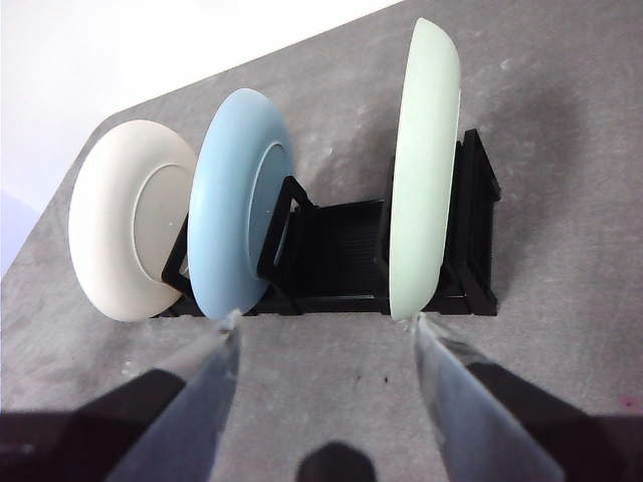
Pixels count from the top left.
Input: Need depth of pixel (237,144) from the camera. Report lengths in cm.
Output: 31.8 cm.
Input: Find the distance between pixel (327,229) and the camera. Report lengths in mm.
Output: 468 mm.
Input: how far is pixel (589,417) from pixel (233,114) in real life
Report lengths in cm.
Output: 30.1 cm.
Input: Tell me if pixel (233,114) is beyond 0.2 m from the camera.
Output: Yes.
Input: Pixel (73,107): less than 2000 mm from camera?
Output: Yes.
